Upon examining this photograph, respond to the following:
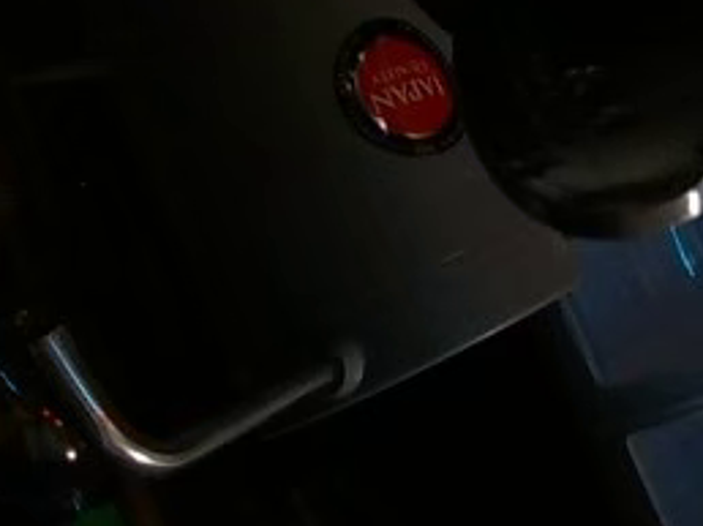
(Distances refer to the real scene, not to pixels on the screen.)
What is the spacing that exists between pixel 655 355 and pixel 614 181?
1.526ft

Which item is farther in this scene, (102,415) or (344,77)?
(344,77)

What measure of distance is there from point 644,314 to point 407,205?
0.23m

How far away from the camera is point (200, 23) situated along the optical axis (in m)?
0.35

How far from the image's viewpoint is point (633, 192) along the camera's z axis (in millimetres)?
83

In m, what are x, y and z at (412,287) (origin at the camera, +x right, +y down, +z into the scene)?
(0.019, 0.007, 0.342)

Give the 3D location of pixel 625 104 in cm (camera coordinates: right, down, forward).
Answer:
(2.1, -1.2, 8.3)

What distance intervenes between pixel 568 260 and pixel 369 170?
83 mm

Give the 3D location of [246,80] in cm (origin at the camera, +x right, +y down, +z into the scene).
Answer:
(-3.4, -5.9, 34.9)

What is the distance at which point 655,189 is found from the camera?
0.270 feet

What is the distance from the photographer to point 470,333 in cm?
34.5

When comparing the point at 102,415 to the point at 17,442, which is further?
the point at 17,442

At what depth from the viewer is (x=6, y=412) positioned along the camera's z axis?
412 millimetres

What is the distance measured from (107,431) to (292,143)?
5.08 inches

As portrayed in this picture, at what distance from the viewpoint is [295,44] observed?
0.35 metres

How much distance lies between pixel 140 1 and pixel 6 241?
132 millimetres

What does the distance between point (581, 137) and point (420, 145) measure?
0.875ft

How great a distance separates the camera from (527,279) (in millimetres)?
360

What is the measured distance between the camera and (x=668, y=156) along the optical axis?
0.270ft

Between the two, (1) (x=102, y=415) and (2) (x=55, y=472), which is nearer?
(1) (x=102, y=415)

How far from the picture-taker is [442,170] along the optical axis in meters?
0.35
